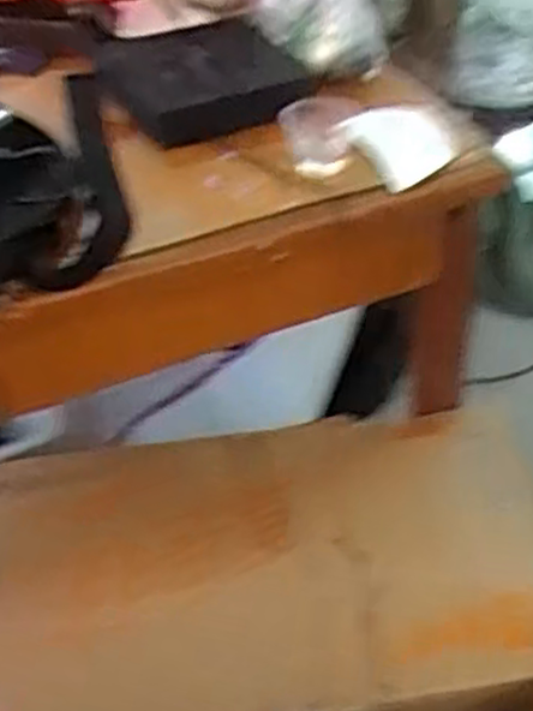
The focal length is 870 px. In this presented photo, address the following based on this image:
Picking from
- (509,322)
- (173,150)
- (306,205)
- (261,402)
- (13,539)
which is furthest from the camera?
(509,322)

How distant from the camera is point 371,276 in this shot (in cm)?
71.1

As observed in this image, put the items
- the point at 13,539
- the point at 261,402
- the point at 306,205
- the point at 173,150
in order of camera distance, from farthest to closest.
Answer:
the point at 261,402, the point at 13,539, the point at 173,150, the point at 306,205

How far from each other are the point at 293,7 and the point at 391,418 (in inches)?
15.46

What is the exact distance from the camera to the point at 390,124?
73.4cm

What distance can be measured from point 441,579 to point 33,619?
347 millimetres

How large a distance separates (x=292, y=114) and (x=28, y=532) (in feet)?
1.43

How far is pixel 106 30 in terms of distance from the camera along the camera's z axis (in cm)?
82.8

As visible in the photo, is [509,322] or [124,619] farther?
[509,322]

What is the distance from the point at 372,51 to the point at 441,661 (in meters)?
0.54

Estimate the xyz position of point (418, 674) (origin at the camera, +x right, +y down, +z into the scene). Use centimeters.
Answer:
(12.4, 26.2, 68.4)

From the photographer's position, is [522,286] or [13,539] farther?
[522,286]

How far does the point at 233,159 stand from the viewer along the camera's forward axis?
0.73m

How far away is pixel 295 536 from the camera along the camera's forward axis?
766 millimetres

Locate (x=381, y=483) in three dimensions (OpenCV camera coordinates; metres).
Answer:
(0.107, 0.119, 0.789)

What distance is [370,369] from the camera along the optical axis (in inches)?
48.22

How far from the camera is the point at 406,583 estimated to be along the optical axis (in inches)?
28.53

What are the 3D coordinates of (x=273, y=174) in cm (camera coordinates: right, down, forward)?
(0.9, -13.9, 70.3)

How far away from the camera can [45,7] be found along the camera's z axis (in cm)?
88.4

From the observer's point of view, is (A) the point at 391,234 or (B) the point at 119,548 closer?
(A) the point at 391,234

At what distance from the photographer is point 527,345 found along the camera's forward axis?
133.9 centimetres

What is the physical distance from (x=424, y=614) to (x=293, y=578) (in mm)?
118

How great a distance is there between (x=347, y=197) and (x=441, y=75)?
0.53 metres
